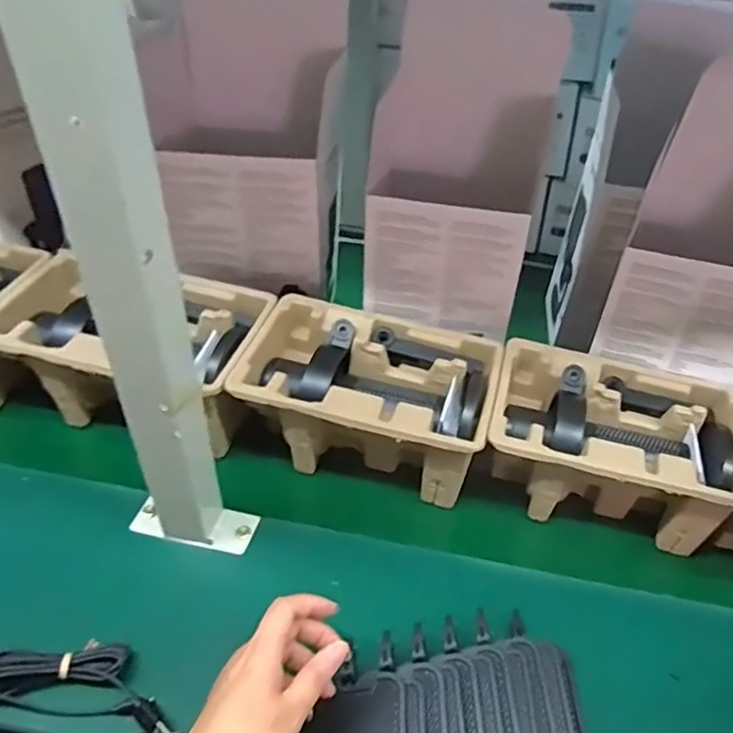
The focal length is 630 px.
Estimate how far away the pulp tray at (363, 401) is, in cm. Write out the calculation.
Edges: (233, 366), (488, 429)
Actual span ~ 25.3 cm
Apparent span = sqrt((488 - 233)**2 + (429 - 366)**2) = 263 px
Distance = focal length * actual span / apparent span = 630 * 25.3 / 263 = 60.6 cm
